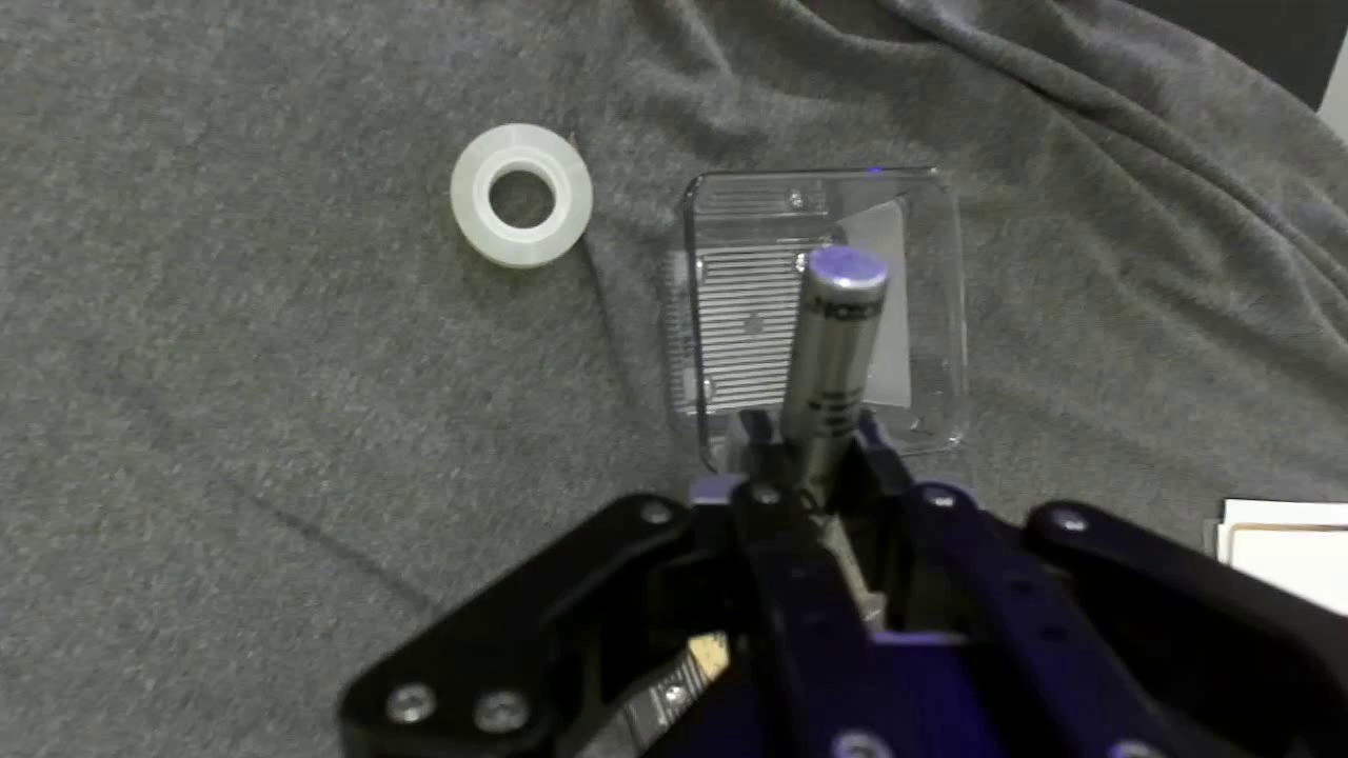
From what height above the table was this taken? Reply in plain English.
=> It's 32.0 centimetres up.
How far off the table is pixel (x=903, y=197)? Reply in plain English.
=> Its height is 3.5 centimetres.
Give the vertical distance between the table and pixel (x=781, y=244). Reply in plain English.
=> Its height is 0.0 centimetres.
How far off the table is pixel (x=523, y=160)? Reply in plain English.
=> Its height is 1.6 centimetres.
